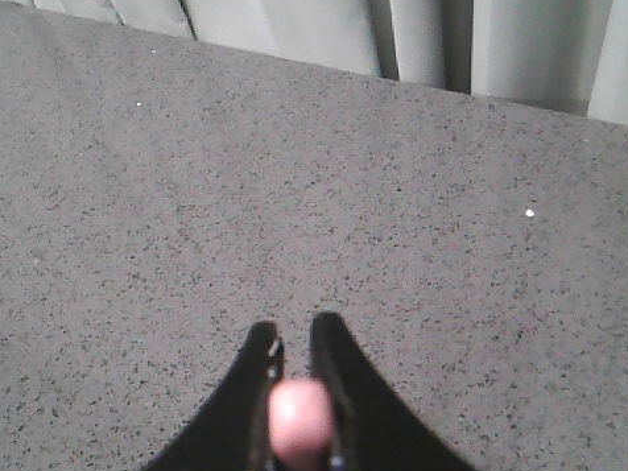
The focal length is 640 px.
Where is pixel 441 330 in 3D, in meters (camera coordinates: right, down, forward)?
(0.069, 0.051, 0.359)

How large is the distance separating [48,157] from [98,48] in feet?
0.557

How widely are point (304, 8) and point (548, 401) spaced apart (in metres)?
0.337

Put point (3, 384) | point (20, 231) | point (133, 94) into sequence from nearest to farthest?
point (3, 384) → point (20, 231) → point (133, 94)

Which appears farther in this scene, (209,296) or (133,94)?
(133,94)

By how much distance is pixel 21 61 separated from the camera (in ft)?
2.181

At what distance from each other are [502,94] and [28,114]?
42.1 cm

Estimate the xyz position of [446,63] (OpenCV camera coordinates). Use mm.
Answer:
(105, -136, 508)

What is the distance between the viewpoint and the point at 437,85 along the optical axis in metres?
0.511

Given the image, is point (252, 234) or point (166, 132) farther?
point (166, 132)

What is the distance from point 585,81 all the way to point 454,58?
0.098 m

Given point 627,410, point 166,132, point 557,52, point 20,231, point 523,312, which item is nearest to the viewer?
point 627,410

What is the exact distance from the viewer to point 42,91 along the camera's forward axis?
0.616 meters

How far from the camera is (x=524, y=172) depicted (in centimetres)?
42.4

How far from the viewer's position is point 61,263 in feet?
1.484

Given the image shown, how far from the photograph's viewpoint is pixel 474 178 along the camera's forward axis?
0.428 metres

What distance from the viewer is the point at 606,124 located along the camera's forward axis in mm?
437

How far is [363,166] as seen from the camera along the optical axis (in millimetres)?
456

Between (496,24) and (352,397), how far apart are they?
405mm

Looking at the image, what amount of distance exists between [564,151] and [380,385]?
1.247 ft

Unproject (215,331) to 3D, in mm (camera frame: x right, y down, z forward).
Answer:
(-58, 57, 387)

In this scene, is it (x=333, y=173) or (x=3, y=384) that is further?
(x=333, y=173)

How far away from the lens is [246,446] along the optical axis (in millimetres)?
78
